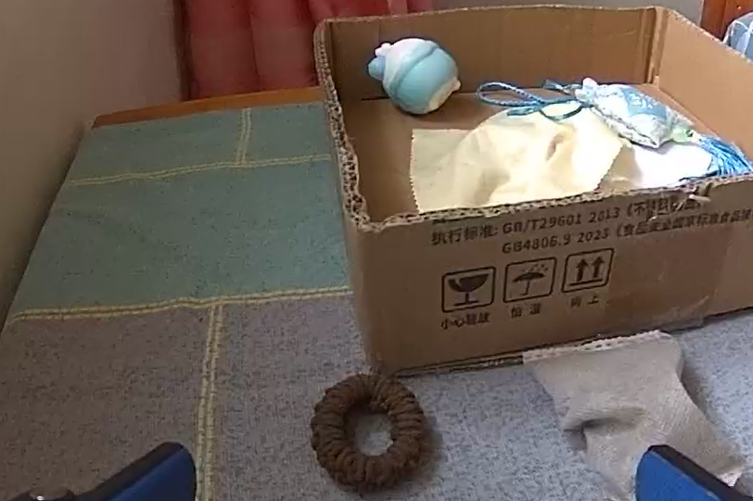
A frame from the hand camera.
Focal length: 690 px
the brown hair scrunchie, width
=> Just about 42 mm.
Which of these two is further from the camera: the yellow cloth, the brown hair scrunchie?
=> It's the yellow cloth.
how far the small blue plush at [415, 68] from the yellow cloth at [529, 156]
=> roughly 100 mm
